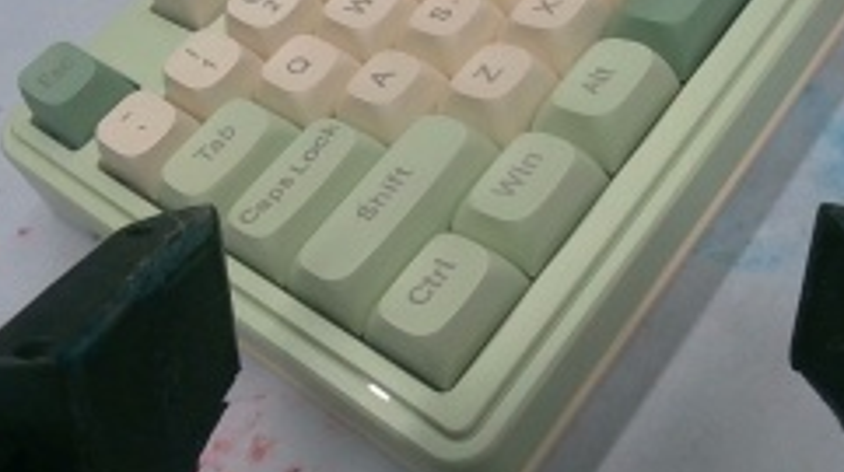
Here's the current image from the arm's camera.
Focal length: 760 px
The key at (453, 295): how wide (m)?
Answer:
The key at (453, 295) has a width of 0.017 metres.
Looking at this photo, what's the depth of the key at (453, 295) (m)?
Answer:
The key at (453, 295) has a depth from the camera of 0.116 metres.
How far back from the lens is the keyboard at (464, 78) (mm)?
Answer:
Relative to the camera, the keyboard at (464, 78) sits at a depth of 138 millimetres.
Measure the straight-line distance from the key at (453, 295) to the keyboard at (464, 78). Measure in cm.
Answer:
In the real scene, the key at (453, 295) and the keyboard at (464, 78) are separated by 4.5 centimetres, point to point.
